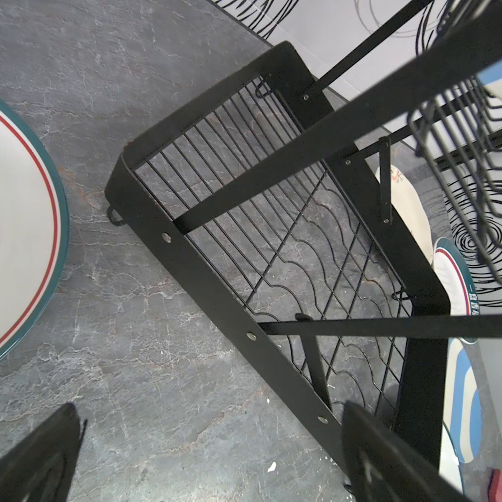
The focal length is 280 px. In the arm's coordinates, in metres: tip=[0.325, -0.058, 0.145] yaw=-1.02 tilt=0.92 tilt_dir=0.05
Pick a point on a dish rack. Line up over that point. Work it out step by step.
Dish rack: at (247, 190)
Spot straight below the gripper: (108, 381)
Error right in the picture ~ 0.020 m
Error up in the picture ~ 0.085 m
Picture right, in the arm's axes = (cos(yaw), sin(yaw)) = (cos(-1.02), sin(-1.02)) = (0.523, -0.852)
Picture up, in the arm's axes = (-sin(yaw), cos(yaw)) = (0.852, 0.523)
Move = error right * picture right + error up * picture up = 0.020 * (0.523, -0.852) + 0.085 * (0.852, 0.523) = (0.083, 0.027) m
New position = tip + move = (0.325, -0.058) + (0.083, 0.027) = (0.408, -0.031) m
Distance to move = sqrt(0.083**2 + 0.027**2) = 0.087 m
Already lined up (within 0.02 m)? 0.087 >= 0.02, so no
